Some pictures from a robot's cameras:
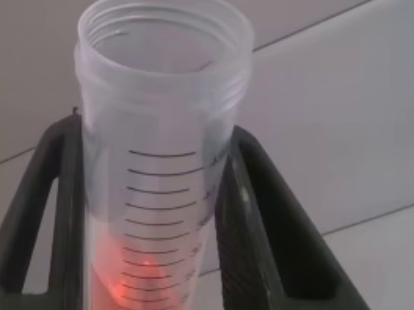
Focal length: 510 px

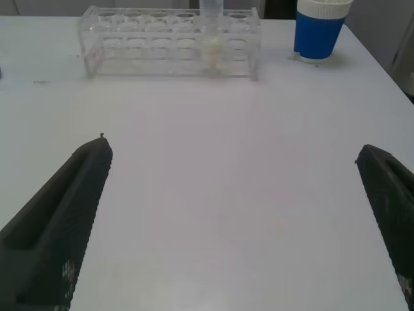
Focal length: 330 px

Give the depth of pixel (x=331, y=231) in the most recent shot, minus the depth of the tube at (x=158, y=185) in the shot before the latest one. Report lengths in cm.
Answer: 15.8 cm
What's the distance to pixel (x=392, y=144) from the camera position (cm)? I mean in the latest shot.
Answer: 35.5 cm
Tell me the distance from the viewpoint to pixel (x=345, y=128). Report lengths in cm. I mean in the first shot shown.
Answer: 108.9 cm
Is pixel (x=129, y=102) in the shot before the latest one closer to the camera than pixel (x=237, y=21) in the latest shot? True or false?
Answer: true
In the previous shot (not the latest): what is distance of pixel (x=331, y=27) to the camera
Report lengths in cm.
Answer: 112.6 cm
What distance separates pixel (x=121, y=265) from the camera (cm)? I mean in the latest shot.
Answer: 24.2 cm
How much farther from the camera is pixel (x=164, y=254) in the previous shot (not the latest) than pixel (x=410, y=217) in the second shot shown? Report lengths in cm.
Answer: 3.4 cm
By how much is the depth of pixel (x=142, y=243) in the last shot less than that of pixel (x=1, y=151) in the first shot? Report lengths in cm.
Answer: 88.2 cm
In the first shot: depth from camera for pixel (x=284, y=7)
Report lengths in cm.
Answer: 109.1 cm
